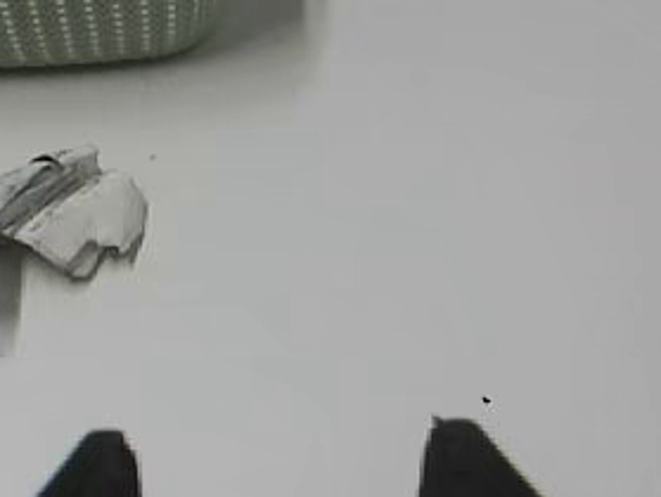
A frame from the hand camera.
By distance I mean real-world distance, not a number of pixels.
- Point (330, 202) is how far from point (470, 53)?
- Approximately 105 millimetres
- Point (233, 67) is how far from point (162, 91)?
- Approximately 33 millimetres
- Point (522, 55) is how far from point (299, 1)?
- Approximately 102 millimetres
- How far is point (162, 91) from where the picture was taken?
- Approximately 486 millimetres
